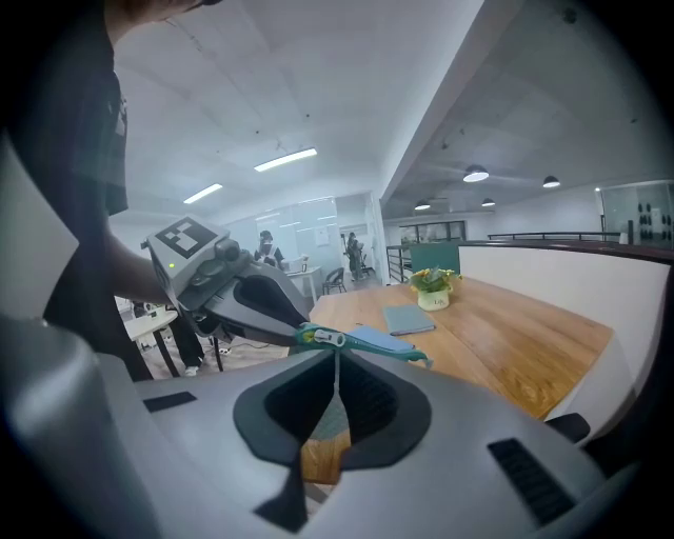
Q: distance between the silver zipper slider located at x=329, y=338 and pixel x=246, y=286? 0.11 m or so.
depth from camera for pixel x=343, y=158 It's roughly 3.09 m from the lens.
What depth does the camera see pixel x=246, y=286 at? It's 0.17 m away.
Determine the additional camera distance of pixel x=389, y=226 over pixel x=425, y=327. Approximately 3.99 m.
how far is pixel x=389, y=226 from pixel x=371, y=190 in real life Roughly 1.51 m in a straight line.
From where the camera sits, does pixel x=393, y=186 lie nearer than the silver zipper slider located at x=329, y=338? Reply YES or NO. NO
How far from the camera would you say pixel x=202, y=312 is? It's roughly 0.13 m from the lens.
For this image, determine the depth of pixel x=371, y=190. Looks like 3.23 m.
